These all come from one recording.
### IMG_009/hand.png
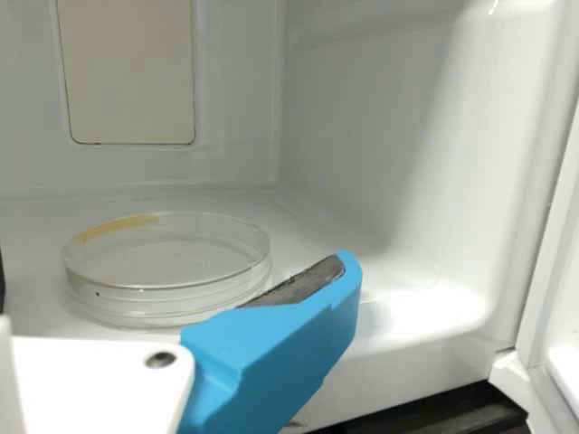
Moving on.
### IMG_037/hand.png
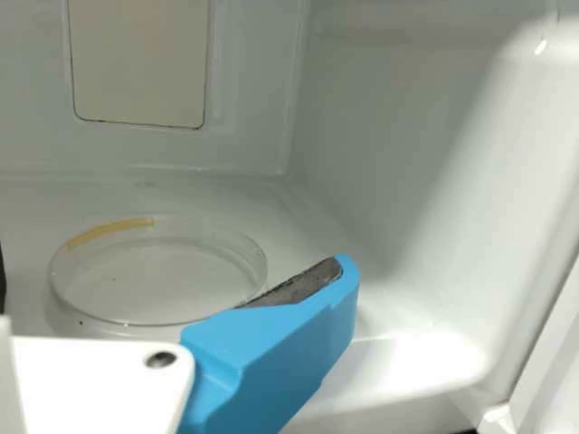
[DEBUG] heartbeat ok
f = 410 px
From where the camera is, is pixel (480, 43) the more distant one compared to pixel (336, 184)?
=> No.
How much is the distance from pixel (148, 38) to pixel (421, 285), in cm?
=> I get 27.0 cm.
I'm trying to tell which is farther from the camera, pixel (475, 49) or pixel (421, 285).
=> Pixel (421, 285) is deeper.
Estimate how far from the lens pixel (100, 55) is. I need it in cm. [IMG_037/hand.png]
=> I'd say 31.6 cm.
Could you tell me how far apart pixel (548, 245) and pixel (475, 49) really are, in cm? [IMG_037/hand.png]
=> I get 9.2 cm.
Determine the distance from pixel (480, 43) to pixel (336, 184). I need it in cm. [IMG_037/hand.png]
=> Somewhere around 14.9 cm.
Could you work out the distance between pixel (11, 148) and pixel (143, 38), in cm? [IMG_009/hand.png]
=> 13.9 cm
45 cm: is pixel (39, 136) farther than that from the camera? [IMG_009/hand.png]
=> No.
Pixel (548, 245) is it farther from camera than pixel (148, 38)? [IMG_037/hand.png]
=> No.
